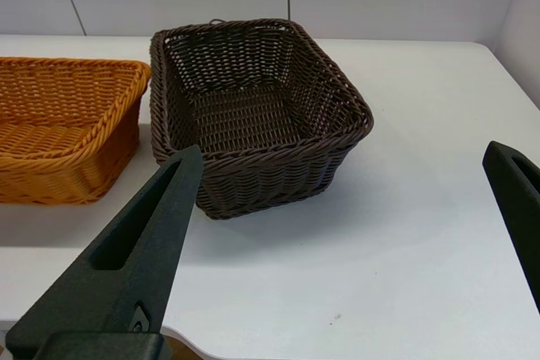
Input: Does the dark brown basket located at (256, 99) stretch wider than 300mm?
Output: no
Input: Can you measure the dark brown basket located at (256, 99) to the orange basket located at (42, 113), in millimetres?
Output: Looks like 281mm.
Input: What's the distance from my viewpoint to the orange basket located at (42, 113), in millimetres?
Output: The camera is 479mm from the orange basket located at (42, 113).
